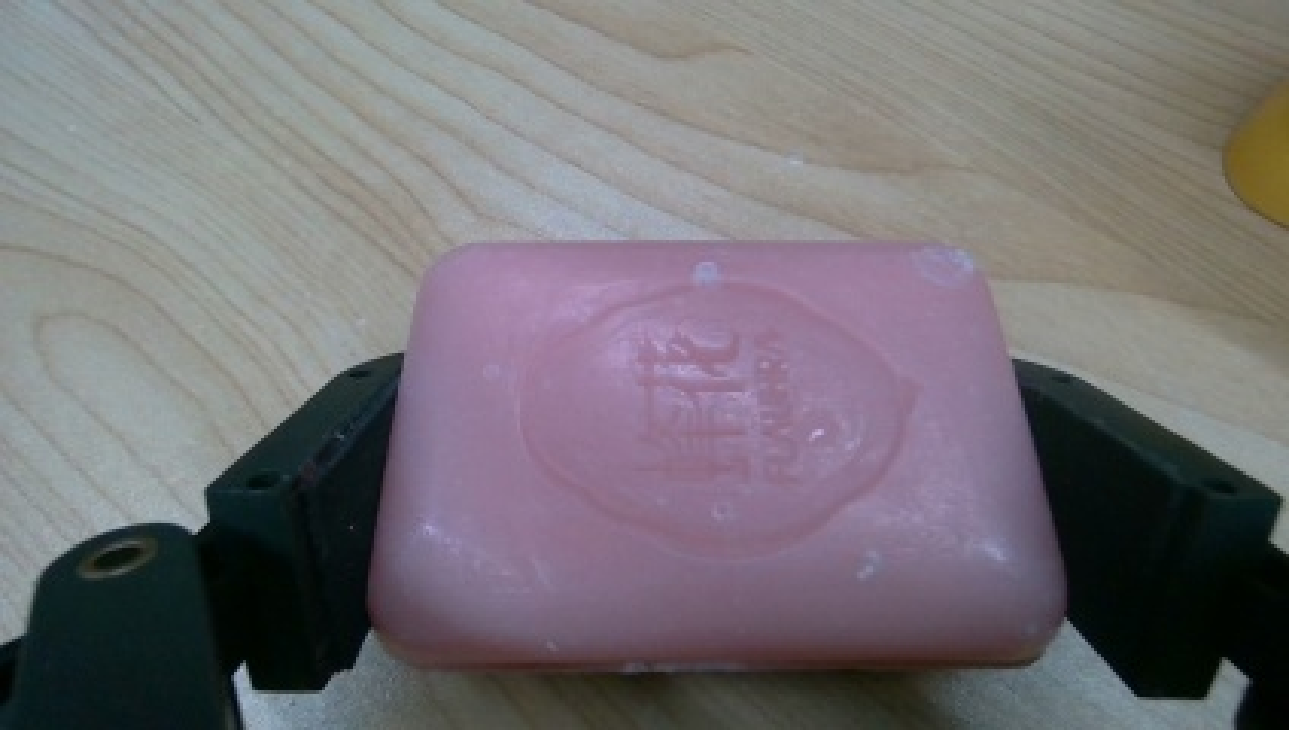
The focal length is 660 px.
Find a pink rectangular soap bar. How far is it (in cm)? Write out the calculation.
Pixel: (715, 457)
Endpoints: (390, 457), (1035, 457)
Apparent span = 1035 − 390 = 645 px
Physical span ≈ 7.2 cm
Distance from the camera = focal length × physical span ÷ apparent span = 660 × 7.2 ÷ 645 = 7.4 cm
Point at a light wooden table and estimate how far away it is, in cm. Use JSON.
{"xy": [229, 184], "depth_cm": 12.6}
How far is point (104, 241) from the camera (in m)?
0.121
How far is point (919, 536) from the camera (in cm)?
6.7
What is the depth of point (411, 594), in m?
0.067
